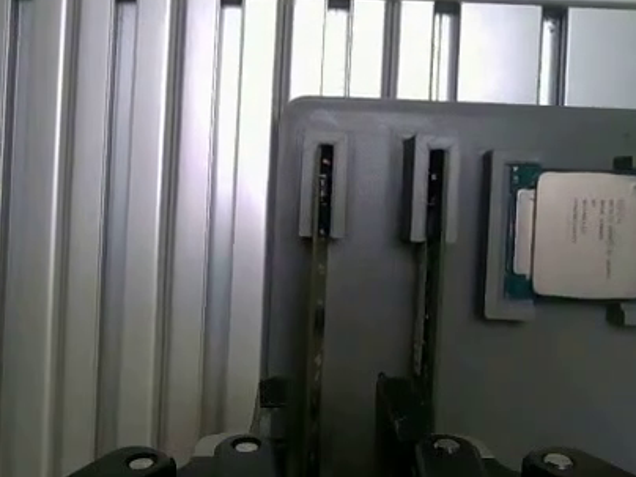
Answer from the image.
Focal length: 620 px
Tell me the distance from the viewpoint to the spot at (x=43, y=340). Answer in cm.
~22.9 cm
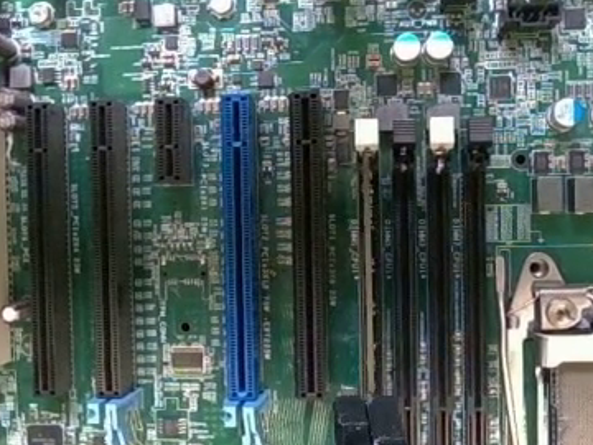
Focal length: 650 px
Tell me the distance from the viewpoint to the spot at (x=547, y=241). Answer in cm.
~18.8 cm
